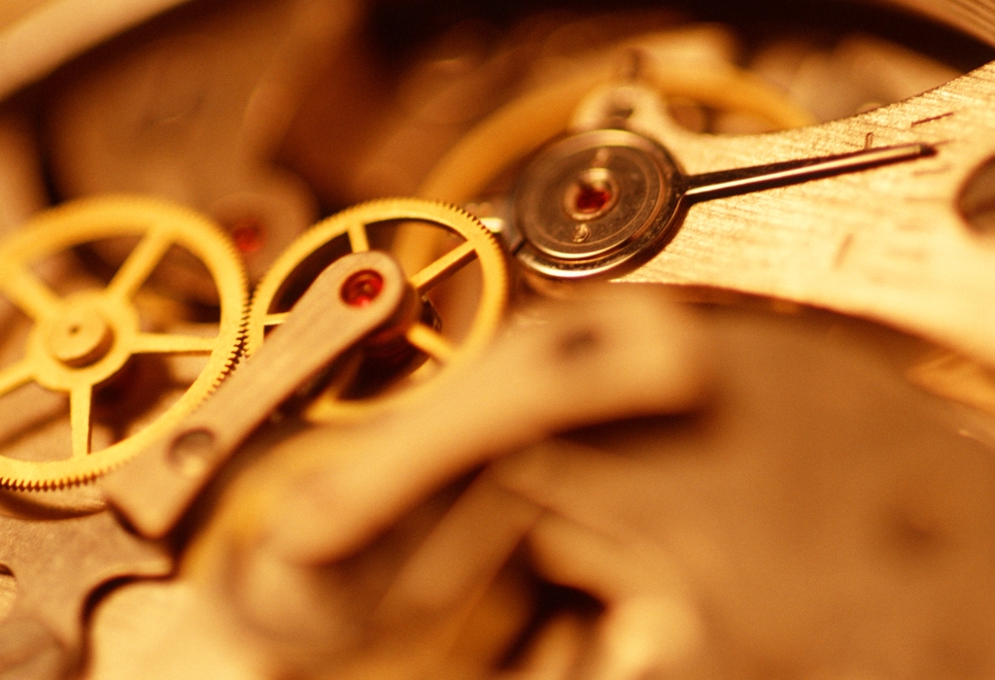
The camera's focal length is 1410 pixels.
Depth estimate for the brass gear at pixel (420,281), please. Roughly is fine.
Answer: 33mm
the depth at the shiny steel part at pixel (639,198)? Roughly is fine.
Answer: 34mm
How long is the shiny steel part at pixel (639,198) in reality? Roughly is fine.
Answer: 10mm
